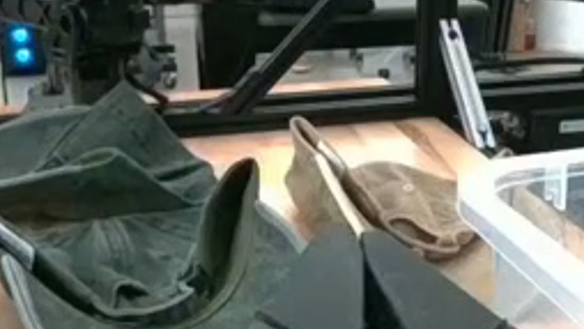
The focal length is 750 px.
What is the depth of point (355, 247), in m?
0.096
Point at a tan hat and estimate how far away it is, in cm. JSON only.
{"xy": [401, 196], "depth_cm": 56.2}
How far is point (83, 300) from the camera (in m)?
0.421
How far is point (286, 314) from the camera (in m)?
0.076
